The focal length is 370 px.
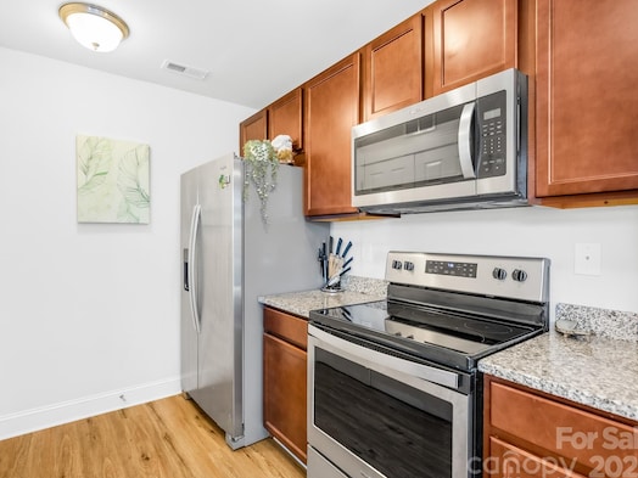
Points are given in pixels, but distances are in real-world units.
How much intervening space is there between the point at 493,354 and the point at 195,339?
2.06 m

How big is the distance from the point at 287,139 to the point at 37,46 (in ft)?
5.50

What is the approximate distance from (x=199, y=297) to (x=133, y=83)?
1.70m

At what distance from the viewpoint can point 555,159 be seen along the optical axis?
1364 millimetres

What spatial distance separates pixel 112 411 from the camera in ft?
8.59

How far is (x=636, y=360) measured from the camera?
48.8 inches

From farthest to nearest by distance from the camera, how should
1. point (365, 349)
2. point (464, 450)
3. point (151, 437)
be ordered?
1. point (151, 437)
2. point (365, 349)
3. point (464, 450)

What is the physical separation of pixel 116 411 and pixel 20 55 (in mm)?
2513

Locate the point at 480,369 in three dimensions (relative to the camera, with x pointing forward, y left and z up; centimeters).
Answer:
(121, -50, -41)

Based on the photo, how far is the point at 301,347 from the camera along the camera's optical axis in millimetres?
2005

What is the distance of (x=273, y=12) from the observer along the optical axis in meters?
1.97

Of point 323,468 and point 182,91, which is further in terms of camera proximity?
point 182,91

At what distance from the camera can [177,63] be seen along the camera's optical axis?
98.5 inches

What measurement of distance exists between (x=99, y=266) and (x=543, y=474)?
272cm

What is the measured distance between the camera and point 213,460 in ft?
6.90

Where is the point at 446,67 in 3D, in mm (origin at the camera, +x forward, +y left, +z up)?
(1690, -553, 754)

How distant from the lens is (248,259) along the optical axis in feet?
7.30

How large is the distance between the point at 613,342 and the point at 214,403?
2.11 metres

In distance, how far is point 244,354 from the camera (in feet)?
7.34

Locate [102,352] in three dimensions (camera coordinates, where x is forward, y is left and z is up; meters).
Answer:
(2.62, 1.58, -0.83)

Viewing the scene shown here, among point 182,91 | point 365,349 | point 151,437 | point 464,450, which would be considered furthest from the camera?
point 182,91
